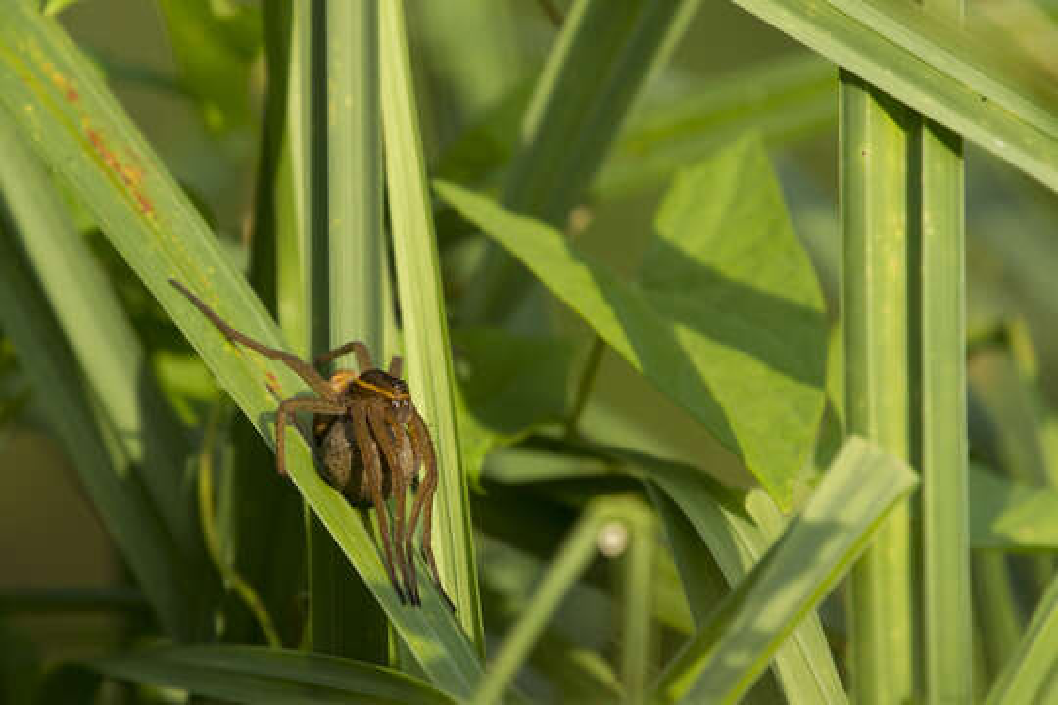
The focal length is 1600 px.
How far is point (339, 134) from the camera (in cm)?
18.4
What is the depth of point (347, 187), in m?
0.184
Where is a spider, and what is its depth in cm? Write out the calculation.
Pixel: (361, 445)
Edges: (173, 281), (451, 606)
Span in pixels = sqrt((451 - 173)^2 + (606 - 281)^2) = 428 px
Real span ≈ 4.6 cm
Depth = focal length * real span / span in pixels = 1600 * 4.6 / 428 = 17.2 cm
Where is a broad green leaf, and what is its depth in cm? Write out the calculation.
Pixel: (704, 306)
Edges: (441, 185), (821, 412)
Span in pixels = sqrt((821 - 441)^2 + (412 - 185)^2) = 443 px
Real span ≈ 5.3 cm
Depth = focal length * real span / span in pixels = 1600 * 5.3 / 443 = 19.1 cm
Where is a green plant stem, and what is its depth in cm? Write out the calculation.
Pixel: (214, 537)
Edges: (214, 408), (269, 645)
Span in pixels = sqrt((269 - 214)^2 + (645 - 408)^2) = 243 px
Real span ≈ 2.9 cm
Depth = focal length * real span / span in pixels = 1600 * 2.9 / 243 = 19.1 cm
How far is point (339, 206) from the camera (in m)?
0.184
